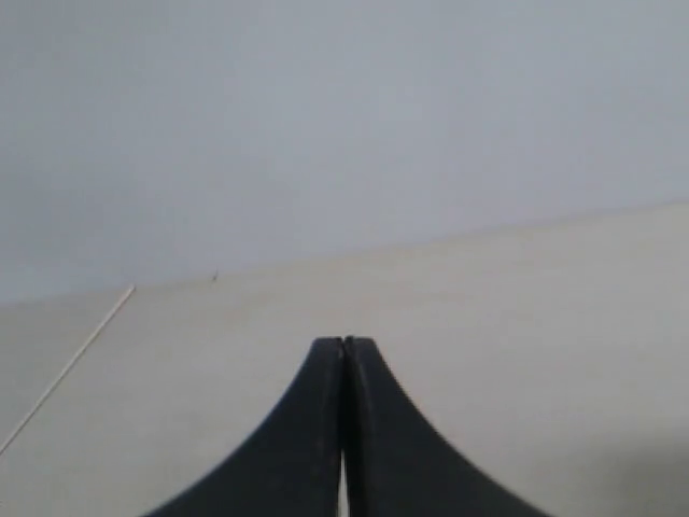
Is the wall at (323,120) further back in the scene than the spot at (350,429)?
Yes.
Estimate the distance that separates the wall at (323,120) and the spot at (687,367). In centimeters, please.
42.7 cm.
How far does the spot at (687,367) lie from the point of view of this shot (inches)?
16.1 in.
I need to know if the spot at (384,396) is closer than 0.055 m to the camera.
No.
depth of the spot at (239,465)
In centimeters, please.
6.8 cm.
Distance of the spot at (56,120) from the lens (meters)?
0.621 m.
